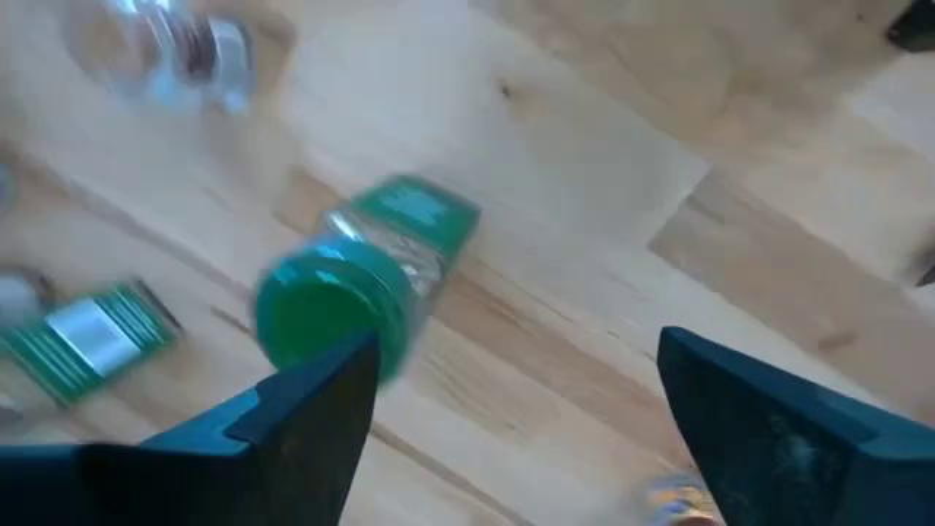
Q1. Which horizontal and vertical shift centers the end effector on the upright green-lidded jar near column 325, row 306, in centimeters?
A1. left: 5.0 centimeters and up: 0.2 centimeters

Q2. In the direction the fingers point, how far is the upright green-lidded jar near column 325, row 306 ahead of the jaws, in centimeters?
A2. 1.6 centimeters

